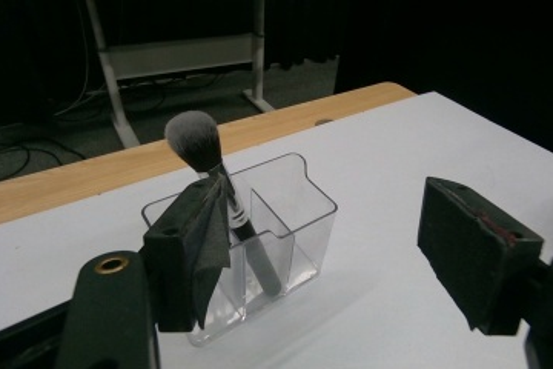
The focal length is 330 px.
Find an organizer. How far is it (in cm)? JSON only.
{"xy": [291, 209], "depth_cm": 30.2}
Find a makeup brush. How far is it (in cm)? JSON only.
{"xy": [191, 128], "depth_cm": 20.2}
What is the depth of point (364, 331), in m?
0.273
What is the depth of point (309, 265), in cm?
28.2
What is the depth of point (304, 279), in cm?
29.4
